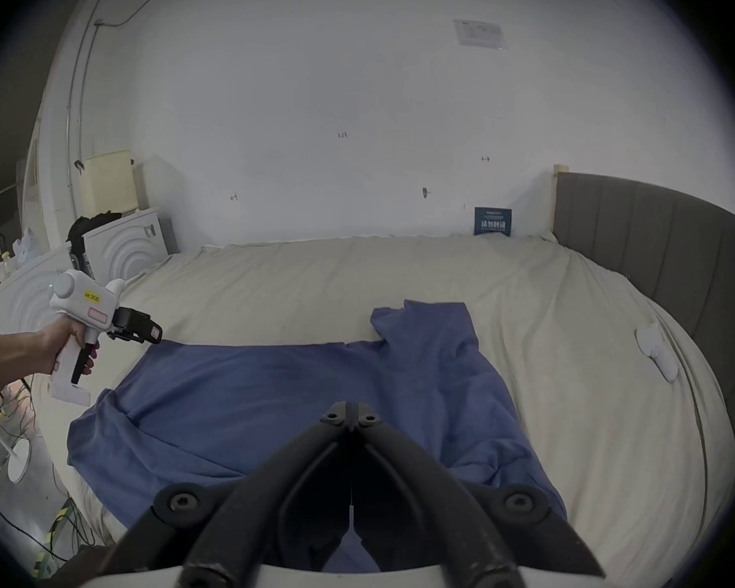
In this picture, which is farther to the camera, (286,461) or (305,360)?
(305,360)

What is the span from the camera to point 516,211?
93.4 centimetres

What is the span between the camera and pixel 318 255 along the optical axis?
82.0 cm

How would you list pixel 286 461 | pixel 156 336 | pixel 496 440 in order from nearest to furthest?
pixel 286 461
pixel 496 440
pixel 156 336

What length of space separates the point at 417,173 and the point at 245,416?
1.041 meters

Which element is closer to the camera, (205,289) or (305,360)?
(305,360)

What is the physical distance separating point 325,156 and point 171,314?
89.8 centimetres

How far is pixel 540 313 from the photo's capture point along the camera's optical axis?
1.242 ft

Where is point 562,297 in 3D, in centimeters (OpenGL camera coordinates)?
(41.8, -0.4, -41.4)

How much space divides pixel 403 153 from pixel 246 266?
78.4 cm

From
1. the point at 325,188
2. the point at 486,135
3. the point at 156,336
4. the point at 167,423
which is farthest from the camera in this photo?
the point at 325,188

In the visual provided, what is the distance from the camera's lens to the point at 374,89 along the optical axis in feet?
2.655

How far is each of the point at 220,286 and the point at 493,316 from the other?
692 millimetres

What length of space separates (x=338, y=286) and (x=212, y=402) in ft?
1.215

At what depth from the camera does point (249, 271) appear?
72.3 cm

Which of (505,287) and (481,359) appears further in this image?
(505,287)

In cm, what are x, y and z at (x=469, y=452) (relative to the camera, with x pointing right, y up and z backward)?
(10.1, -15.2, -19.0)

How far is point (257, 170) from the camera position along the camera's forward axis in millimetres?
1055

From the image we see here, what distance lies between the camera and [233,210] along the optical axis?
1.176 metres

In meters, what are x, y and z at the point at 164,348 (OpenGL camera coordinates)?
(-0.401, -0.108, -0.362)

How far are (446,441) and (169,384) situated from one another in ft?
1.313

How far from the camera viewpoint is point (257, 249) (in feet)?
3.250

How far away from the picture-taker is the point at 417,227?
3.484ft
